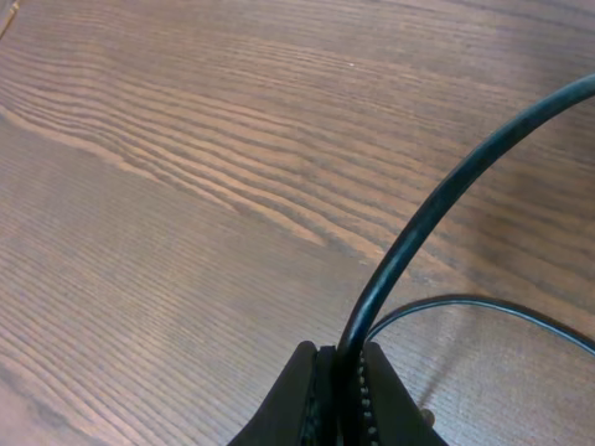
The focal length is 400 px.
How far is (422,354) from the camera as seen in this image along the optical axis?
23.1 centimetres

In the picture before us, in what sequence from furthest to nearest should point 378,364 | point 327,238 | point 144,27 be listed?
point 144,27
point 327,238
point 378,364

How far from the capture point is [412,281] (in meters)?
0.244

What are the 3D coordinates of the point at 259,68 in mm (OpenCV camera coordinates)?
(-30, -126, 334)

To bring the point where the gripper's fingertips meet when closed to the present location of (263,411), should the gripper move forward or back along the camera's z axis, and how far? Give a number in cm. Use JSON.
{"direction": "back", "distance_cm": 3.0}

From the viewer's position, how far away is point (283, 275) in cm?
27.8

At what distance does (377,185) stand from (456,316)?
0.098 meters

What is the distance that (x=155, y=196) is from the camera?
1.111 ft

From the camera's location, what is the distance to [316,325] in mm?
260

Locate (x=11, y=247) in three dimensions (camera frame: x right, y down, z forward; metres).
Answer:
(-0.254, 0.022, 0.386)

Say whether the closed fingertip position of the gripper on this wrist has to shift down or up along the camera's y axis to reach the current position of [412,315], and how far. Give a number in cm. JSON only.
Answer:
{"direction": "down", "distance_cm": 2.2}

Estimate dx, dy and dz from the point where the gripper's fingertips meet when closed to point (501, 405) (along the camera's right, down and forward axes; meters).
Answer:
(0.102, 0.067, 0.114)

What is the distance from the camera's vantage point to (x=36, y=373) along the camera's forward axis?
0.337 m

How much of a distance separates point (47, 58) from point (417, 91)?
15.23 inches

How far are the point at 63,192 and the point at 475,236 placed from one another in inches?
13.70

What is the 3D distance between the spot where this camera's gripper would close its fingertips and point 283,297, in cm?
18.1

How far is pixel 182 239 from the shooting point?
31.7 centimetres

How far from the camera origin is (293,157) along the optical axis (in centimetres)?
29.9

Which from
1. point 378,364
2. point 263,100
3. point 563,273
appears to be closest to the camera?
point 378,364

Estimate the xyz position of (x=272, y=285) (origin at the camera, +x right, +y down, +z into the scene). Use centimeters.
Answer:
(-1.7, 4.3, 27.9)

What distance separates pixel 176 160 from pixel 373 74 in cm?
17.1

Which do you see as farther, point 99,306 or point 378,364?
point 99,306

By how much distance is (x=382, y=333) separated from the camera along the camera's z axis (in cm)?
24.3

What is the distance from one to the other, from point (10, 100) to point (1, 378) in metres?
0.276

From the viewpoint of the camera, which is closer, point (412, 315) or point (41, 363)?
point (412, 315)

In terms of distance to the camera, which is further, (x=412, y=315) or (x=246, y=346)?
(x=246, y=346)

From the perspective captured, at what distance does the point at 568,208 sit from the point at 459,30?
0.147m
